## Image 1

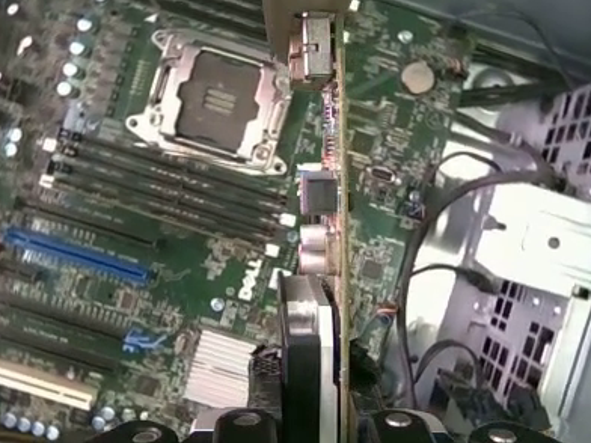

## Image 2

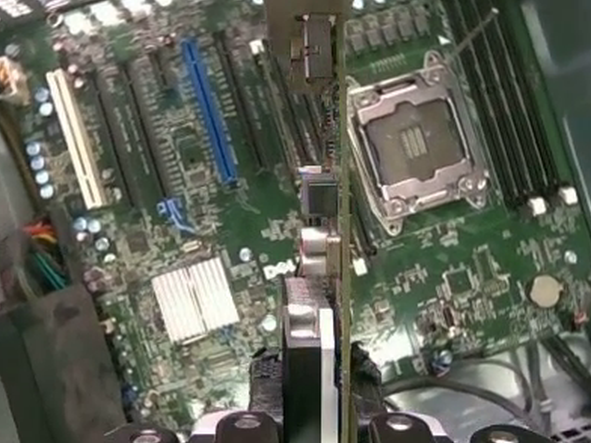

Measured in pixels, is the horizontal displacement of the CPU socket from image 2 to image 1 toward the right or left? left
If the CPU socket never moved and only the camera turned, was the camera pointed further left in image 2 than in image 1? yes
